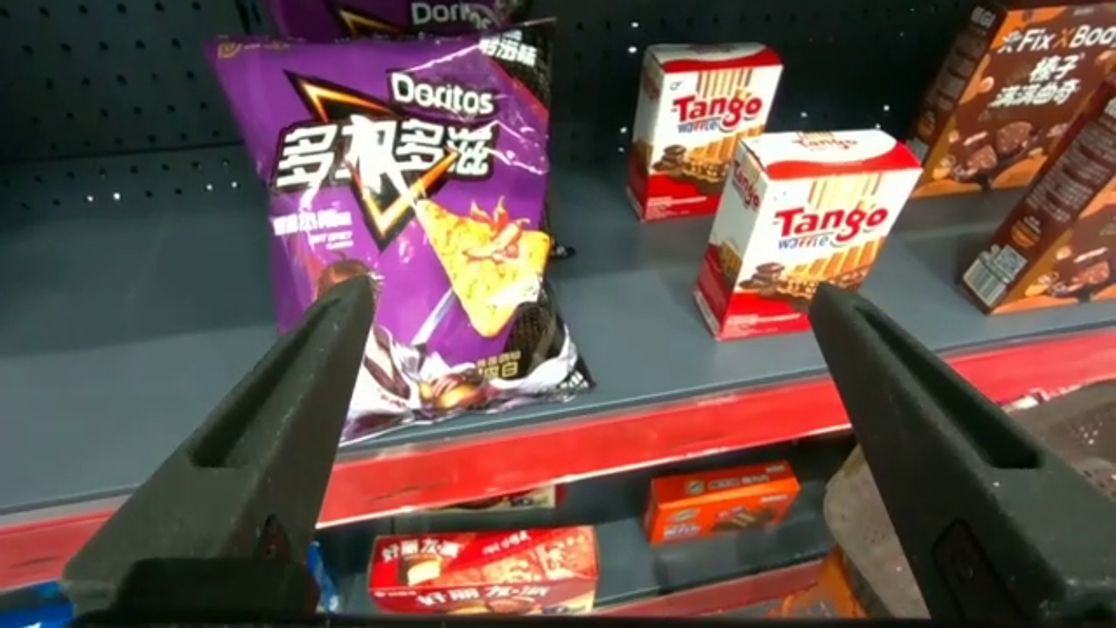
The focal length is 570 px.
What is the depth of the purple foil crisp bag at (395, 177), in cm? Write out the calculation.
Real size ≈ 21.8 cm
Edges: (381, 40), (422, 423)
Size in pixels = √((422 − 381)² + (423 − 40)²) = 385 px
Depth = focal length × real size ÷ size in pixels = 570 × 21.8 ÷ 385 = 32.3 cm
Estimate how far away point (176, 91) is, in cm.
45.6
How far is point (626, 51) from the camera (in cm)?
50.4
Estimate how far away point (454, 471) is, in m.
0.354
